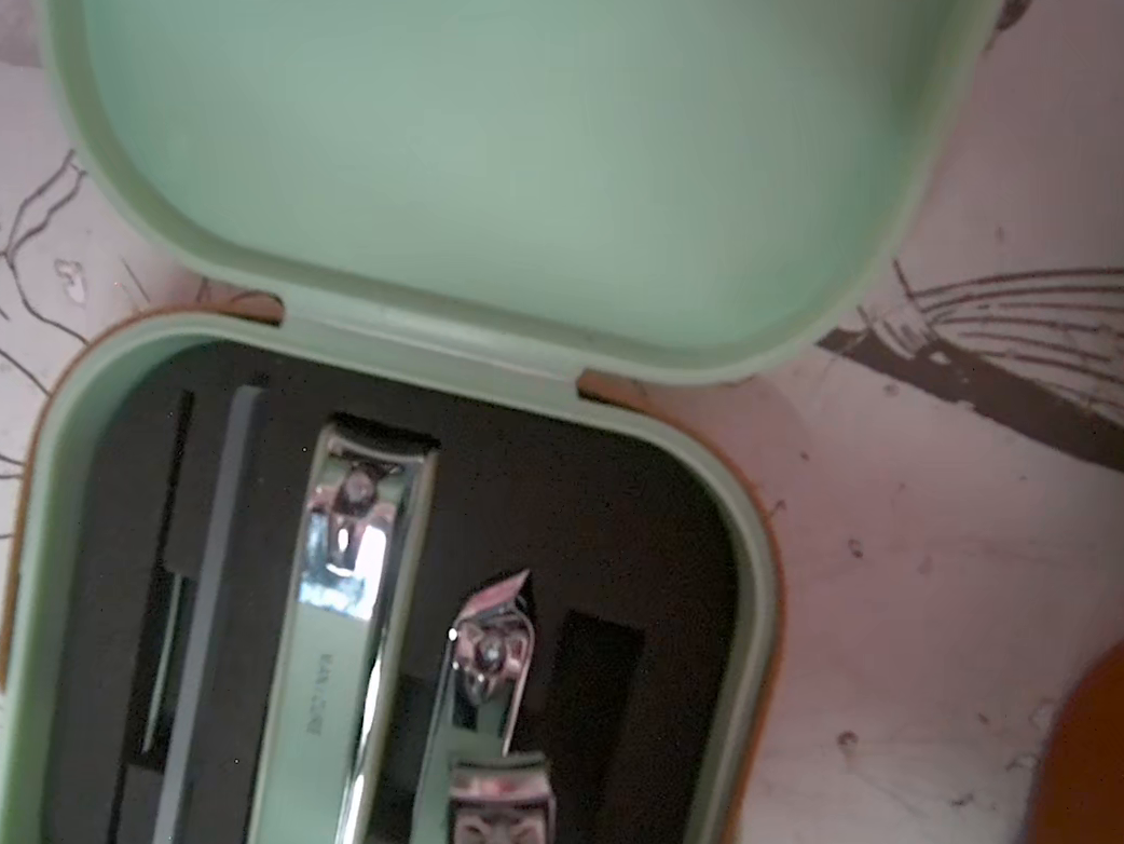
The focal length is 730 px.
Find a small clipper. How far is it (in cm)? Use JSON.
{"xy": [370, 477], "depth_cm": 10.4}
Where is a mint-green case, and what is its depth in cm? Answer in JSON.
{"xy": [543, 113], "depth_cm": 8.8}
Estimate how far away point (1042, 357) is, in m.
0.109
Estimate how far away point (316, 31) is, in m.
0.088
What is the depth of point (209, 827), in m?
0.115
